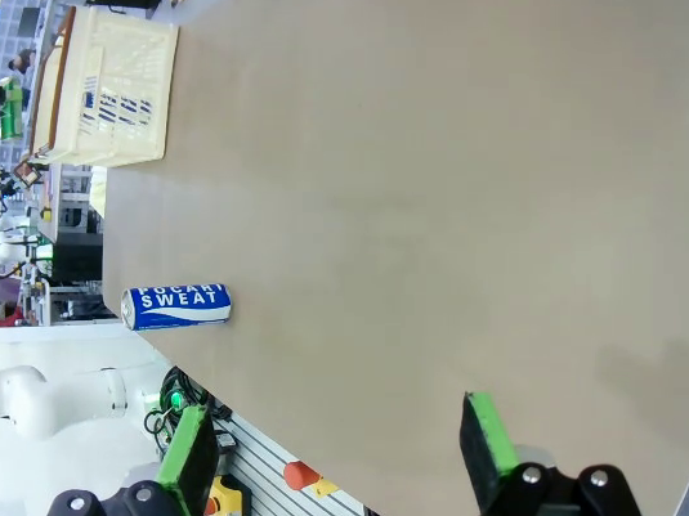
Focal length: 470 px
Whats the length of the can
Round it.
0.13 m
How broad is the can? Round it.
0.04 m
